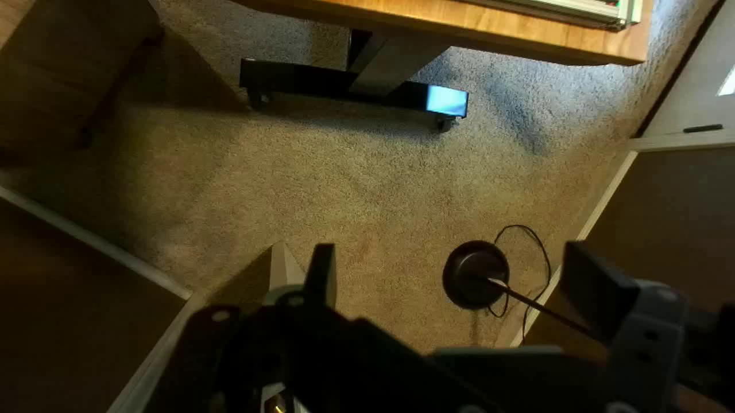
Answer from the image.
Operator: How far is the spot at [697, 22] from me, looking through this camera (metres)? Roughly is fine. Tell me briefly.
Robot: The scene depth at the spot at [697, 22] is 1.4m.
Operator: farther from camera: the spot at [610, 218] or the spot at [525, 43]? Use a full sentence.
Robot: Seen from the camera, of the spot at [610, 218] and the spot at [525, 43] the further one is the spot at [610, 218].
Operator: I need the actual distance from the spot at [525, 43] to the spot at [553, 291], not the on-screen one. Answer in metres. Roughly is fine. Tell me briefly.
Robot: The spot at [525, 43] and the spot at [553, 291] are 1.0m apart.
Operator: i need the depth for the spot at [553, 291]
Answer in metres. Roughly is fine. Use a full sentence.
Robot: The image puts the spot at [553, 291] at a depth of 1.4m.
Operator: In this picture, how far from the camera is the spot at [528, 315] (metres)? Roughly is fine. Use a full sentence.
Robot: The estimated depth of the spot at [528, 315] from the camera is 1.3m.
